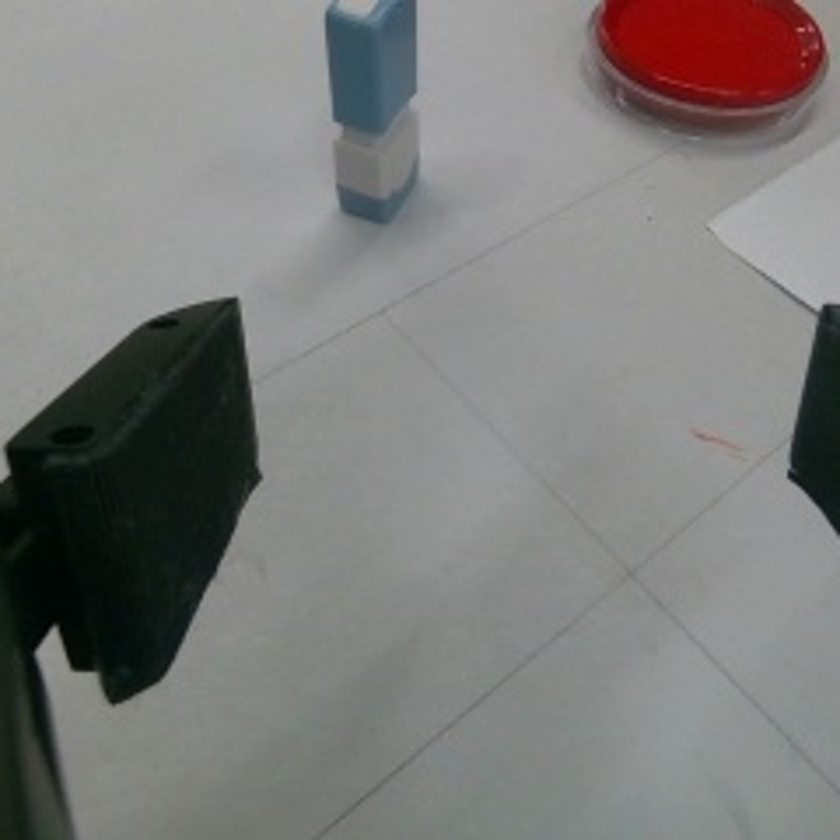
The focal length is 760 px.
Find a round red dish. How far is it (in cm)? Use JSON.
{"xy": [715, 61], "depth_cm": 24.5}
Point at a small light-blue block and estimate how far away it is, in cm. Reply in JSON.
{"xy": [376, 57], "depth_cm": 17.6}
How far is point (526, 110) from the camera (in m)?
0.247
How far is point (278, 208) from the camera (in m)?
0.219
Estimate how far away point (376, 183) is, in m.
0.206
